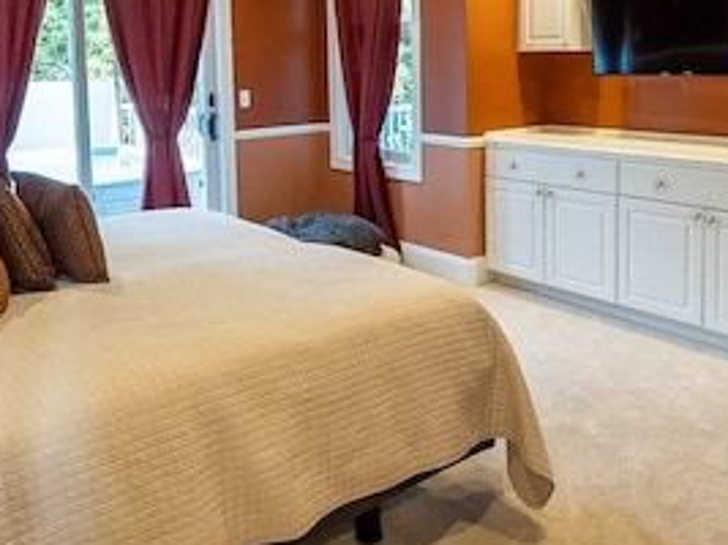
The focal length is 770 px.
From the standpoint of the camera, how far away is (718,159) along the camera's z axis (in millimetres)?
3413

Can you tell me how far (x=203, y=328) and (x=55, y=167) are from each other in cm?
305

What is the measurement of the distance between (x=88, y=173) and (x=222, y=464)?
3.28 m

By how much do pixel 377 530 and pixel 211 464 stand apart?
0.77 metres

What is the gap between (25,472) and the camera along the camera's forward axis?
1.55 meters

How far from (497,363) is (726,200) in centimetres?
173

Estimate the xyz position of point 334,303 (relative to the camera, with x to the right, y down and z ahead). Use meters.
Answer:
(-0.08, 0.07, 2.15)

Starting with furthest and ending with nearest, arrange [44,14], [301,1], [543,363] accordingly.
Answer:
[301,1], [44,14], [543,363]

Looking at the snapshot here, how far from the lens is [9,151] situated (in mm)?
4226

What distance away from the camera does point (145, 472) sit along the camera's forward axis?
1.70 m

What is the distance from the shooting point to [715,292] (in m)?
3.53

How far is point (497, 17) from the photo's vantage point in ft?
14.3

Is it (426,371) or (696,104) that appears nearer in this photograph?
(426,371)

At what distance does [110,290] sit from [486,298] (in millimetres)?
2543

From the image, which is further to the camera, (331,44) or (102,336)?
(331,44)

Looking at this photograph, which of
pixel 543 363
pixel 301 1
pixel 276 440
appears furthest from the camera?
pixel 301 1

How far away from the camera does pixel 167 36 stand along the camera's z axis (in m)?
4.55

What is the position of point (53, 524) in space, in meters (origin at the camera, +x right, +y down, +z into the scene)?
(-0.58, 0.45, 1.59)

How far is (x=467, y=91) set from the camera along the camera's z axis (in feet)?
14.3

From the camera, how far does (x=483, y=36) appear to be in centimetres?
433

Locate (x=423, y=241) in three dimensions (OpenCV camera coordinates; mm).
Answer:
(379, -227, 4900)

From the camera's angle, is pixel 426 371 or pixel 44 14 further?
pixel 44 14

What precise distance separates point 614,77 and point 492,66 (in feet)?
2.33
